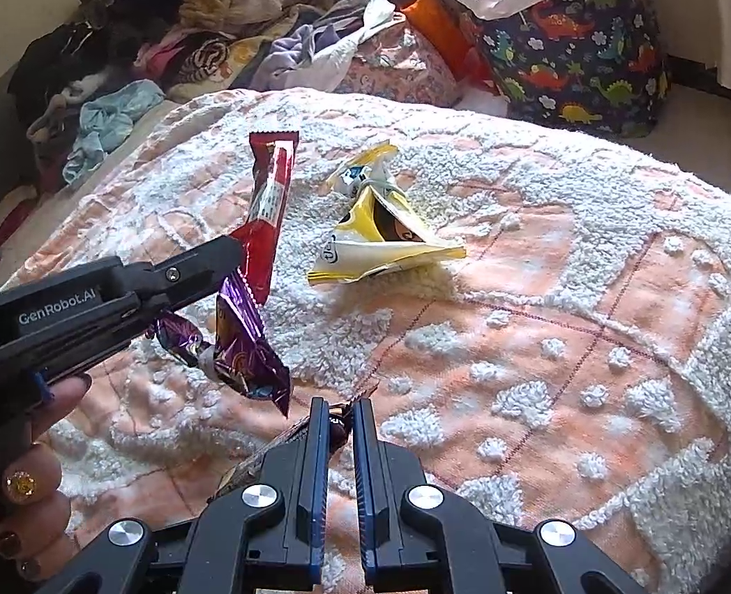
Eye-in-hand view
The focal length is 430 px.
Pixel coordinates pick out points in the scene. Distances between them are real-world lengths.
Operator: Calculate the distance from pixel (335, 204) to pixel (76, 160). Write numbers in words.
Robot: one thousand one hundred eighteen millimetres
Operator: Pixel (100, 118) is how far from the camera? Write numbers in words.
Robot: one thousand seventy-six millimetres
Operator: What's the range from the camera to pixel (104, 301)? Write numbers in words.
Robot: one hundred thirteen millimetres
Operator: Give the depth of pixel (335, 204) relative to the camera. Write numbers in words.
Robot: two hundred seventy-six millimetres
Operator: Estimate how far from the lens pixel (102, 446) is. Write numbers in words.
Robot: two hundred seventeen millimetres
